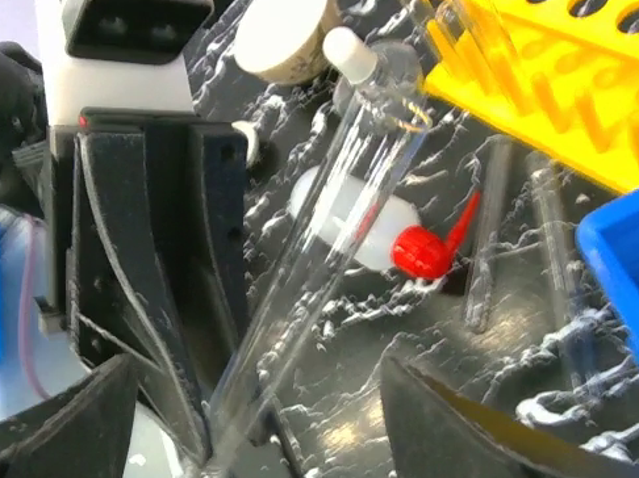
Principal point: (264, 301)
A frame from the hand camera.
- From the spot where the gripper fingertips meet, where is the test tube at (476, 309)? I want three numbers in centimetres, along the camera axes x forward, y left, z up.
= [22.4, -15.6, 1.3]
